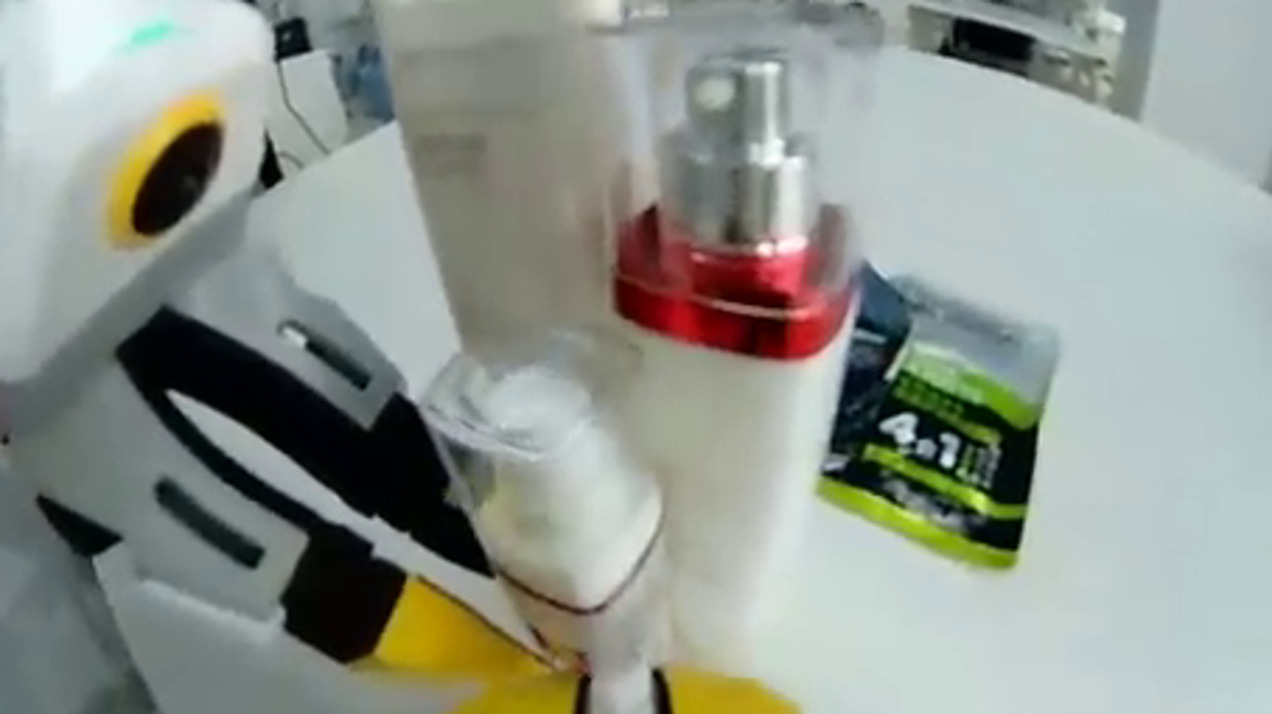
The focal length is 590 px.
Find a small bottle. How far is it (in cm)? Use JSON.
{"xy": [567, 513], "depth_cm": 8.7}
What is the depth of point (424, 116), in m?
0.097
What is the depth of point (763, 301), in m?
0.081
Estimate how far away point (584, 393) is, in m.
0.083
